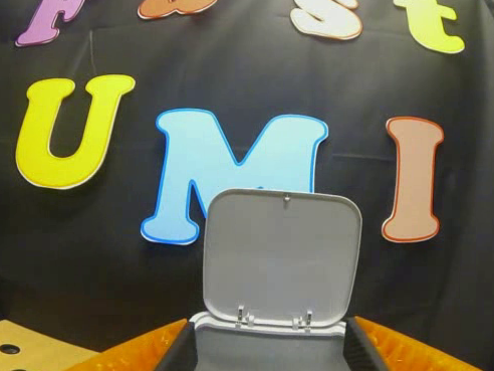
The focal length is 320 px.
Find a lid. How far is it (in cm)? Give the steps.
Position in the image: (282, 236)
Edges: (204, 253), (356, 263)
Span in pixels = √((356 - 204)² + (263 - 253)²) = 152 px
Real span ≈ 20.0 cm
Distance = focal length · real span / span in pixels = 320 · 20.0 / 152 = 42.1 cm
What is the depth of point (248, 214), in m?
0.396
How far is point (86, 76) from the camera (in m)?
0.652
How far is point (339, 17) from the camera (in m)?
0.726
